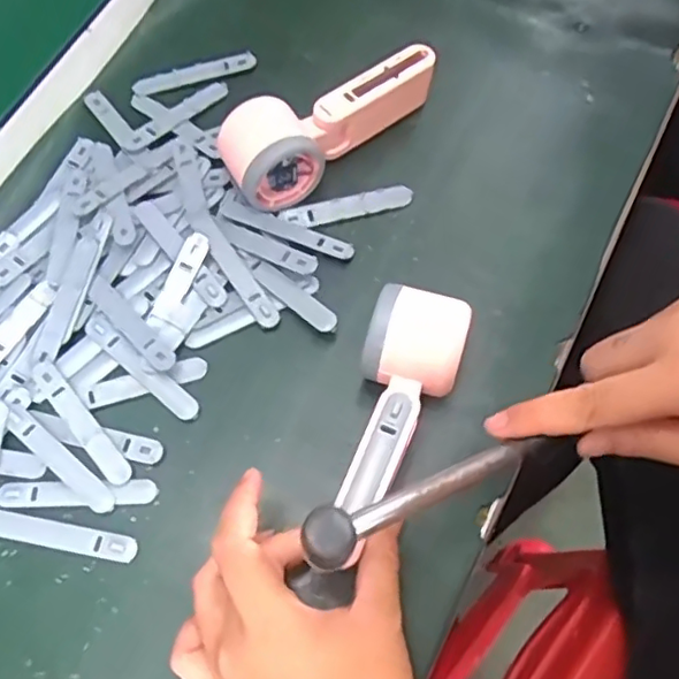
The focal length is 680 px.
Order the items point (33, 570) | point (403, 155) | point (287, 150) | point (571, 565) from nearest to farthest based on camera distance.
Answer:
1. point (33, 570)
2. point (287, 150)
3. point (403, 155)
4. point (571, 565)

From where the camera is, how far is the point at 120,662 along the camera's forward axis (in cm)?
36.1

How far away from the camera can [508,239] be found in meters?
0.477

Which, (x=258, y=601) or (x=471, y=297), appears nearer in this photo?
(x=258, y=601)

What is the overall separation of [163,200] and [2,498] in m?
0.219

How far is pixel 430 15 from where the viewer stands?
1.788ft

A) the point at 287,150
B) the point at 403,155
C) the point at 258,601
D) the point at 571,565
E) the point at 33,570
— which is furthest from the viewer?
the point at 571,565

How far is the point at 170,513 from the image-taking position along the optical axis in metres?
0.394

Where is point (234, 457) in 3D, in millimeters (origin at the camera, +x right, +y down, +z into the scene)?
(-65, 72, 410)

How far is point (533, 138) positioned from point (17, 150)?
381 mm

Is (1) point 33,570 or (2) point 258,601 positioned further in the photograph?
(1) point 33,570

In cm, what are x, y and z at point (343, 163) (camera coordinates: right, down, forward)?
(0.3, -12.3, 48.4)

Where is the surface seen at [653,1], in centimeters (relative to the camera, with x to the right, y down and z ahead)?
(24.3, -26.2, 54.5)

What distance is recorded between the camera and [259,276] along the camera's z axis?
44.8 centimetres

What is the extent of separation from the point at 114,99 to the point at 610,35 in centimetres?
38.2

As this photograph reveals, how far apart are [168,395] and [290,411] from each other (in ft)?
0.252

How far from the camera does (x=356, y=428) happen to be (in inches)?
16.29

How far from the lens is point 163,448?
0.406 metres

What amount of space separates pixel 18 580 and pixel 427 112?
413 mm

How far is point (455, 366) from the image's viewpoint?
38.6 cm

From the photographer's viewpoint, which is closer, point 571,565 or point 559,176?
point 559,176

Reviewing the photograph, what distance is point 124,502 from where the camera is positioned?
1.288 ft

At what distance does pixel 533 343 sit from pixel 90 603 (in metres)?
0.309
